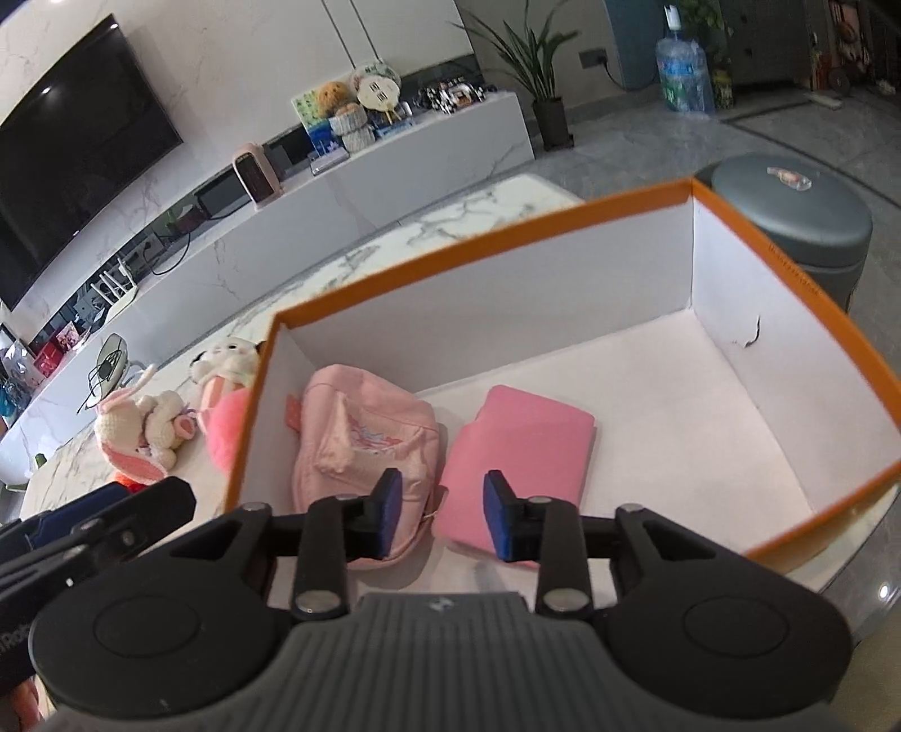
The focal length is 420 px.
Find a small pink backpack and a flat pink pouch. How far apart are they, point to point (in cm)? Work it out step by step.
Small pink backpack: pixel (360, 433), depth ~ 23.8 cm
Flat pink pouch: pixel (523, 433), depth ~ 24.6 cm
Gap across the image ~ 9.5 cm
Depth gap = 24.6 - 23.8 = 0.8 cm
Straight-line distance = sqrt(gap across the image**2 + depth gap**2) = sqrt(9.5**2 + 0.8**2) = 9.5 cm
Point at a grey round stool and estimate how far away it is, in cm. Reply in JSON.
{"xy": [788, 219], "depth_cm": 33.0}
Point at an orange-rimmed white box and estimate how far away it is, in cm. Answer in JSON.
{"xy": [485, 241], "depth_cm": 24.1}
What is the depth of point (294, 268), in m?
1.517
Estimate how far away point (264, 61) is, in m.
1.162
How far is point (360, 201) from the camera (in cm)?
143.8
